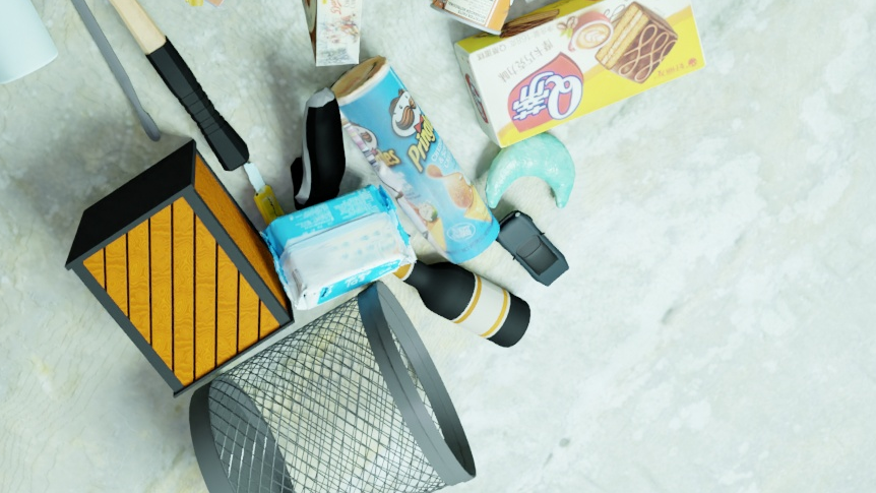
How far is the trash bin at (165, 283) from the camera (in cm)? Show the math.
Edges: (119, 186), (240, 355)
True span across the view ≈ 20.8 cm
Span in pixels = √((240 - 119)² + (355 - 186)²) = 208 px
Focal length ≈ 930 px
Distance from the camera = focal length × true span / span in pixels = 930 × 20.8 / 208 = 93.0 cm
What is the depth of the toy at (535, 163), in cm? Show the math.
Edges: (485, 174), (575, 174)
True span across the view ≈ 9.7 cm
Span in pixels = 575 - 485 = 90 px
Distance from the camera = focal length × true span / span in pixels = 930 × 9.7 / 90 = 100.2 cm
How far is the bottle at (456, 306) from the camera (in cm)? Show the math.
Edges: (401, 267), (526, 330)
True span across the view ≈ 15.4 cm
Span in pixels = √((526 - 401)² + (330 - 267)²) = 140 px
Distance from the camera = focal length × true span / span in pixels = 930 × 15.4 / 140 = 102.3 cm
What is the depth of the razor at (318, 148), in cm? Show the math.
Edges: (314, 93), (324, 201)
True span across the view ≈ 10.9 cm
Span in pixels = √((324 - 314)² + (201 - 93)²) = 108 px
Distance from the camera = focal length × true span / span in pixels = 930 × 10.9 / 108 = 93.9 cm
